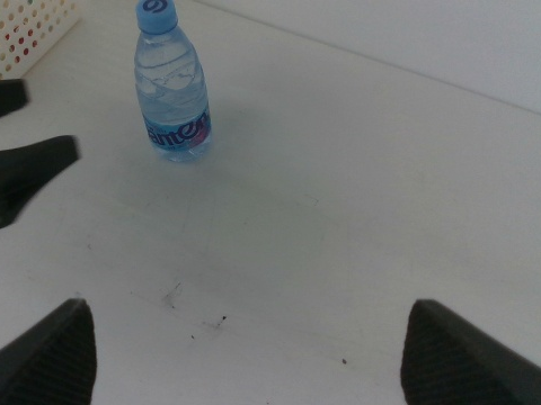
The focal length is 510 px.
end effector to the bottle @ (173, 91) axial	36 centimetres
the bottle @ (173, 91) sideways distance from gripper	5 centimetres to the left
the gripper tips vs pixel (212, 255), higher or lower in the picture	lower
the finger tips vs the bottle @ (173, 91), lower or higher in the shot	lower
